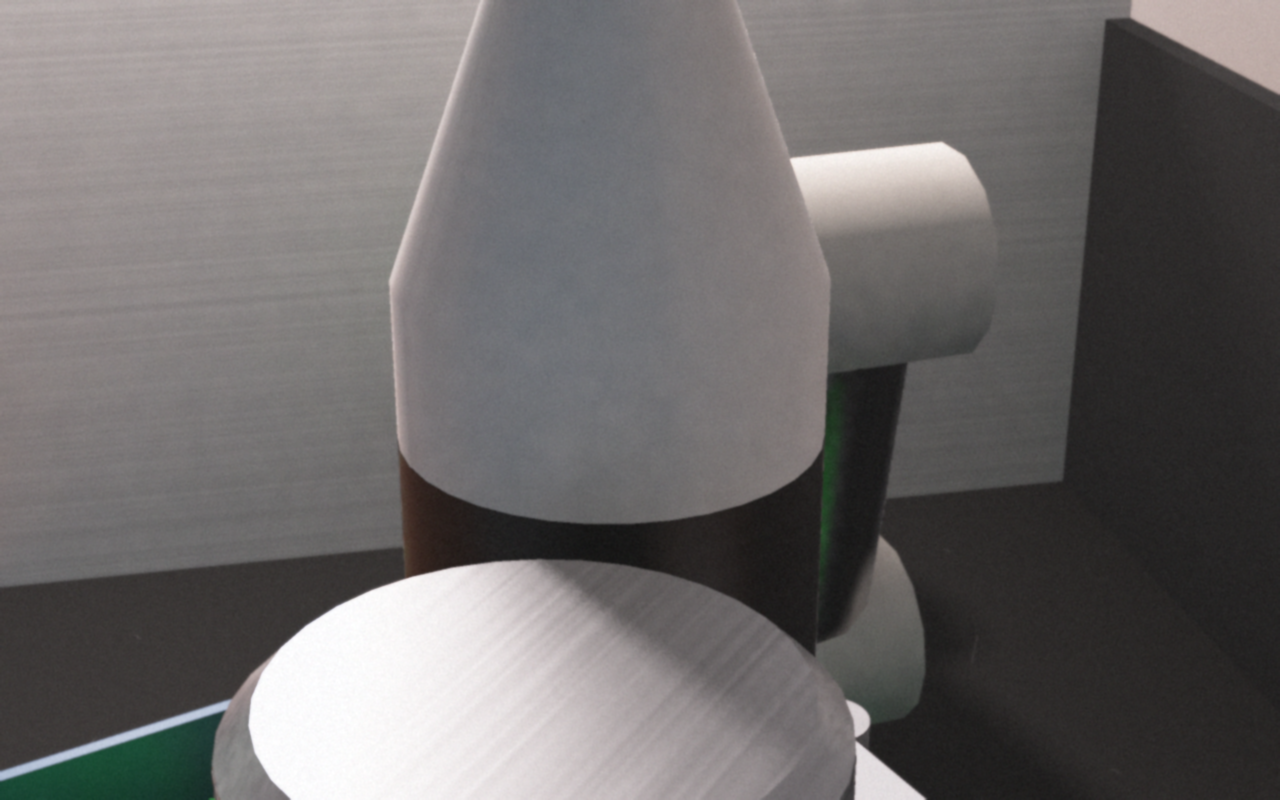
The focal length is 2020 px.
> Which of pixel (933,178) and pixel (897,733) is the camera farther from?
Pixel (897,733).
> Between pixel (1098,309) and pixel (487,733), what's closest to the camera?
Pixel (487,733).
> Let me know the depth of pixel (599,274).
~0.8ft.
